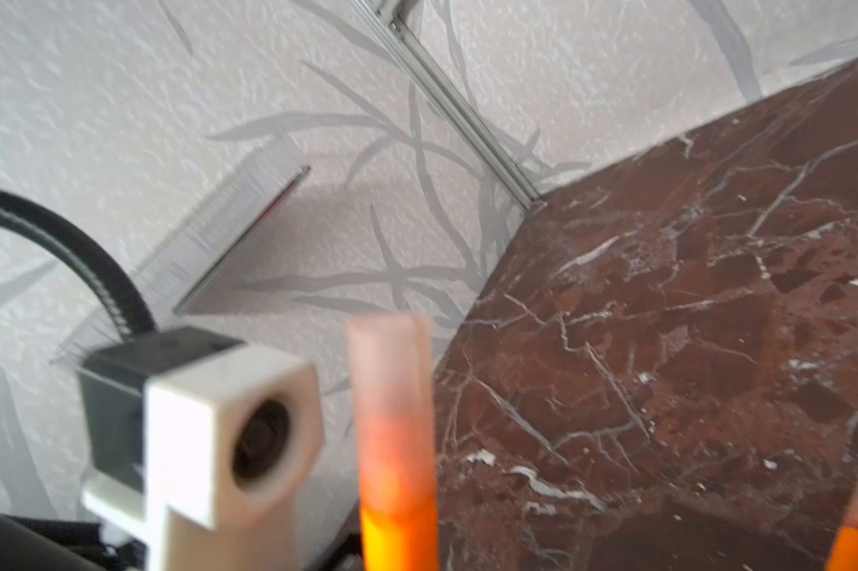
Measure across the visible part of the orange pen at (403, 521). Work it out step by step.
True size ≈ 1.5 cm
Edges: (361, 523), (437, 521)
Apparent size = √((437 − 361)² + (523 − 521)²) = 76 px
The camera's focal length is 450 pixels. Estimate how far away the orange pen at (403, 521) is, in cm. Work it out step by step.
Distance from the camera = focal length × true size ÷ apparent size = 450 × 1.5 ÷ 76 = 8.9 cm
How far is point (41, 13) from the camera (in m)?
0.537
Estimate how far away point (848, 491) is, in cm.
24.5
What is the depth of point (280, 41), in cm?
67.2
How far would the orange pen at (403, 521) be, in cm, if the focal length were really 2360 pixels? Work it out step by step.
Distance from the camera = focal length × true size ÷ apparent size = 2360 × 1.5 ÷ 76 = 46.6 cm
